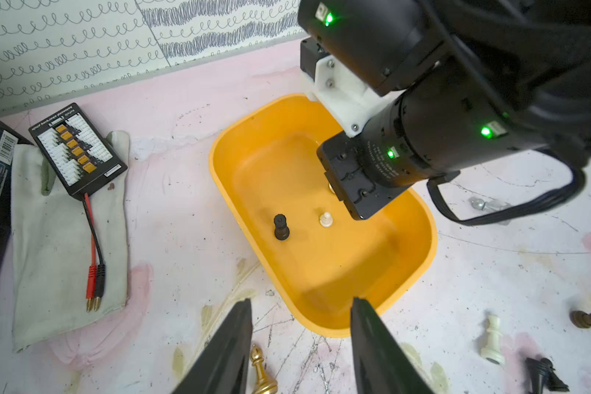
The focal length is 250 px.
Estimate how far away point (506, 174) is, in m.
0.336
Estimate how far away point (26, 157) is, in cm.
33.0
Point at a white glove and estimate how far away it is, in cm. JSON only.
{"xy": [66, 228], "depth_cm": 29.7}
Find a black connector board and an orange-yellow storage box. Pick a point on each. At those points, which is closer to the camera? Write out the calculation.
Black connector board: at (77, 149), depth ≈ 33.4 cm
Orange-yellow storage box: at (334, 269), depth ≈ 28.3 cm
Compare the depths: 28.3 < 33.4
Closer: orange-yellow storage box
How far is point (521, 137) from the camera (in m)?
0.097
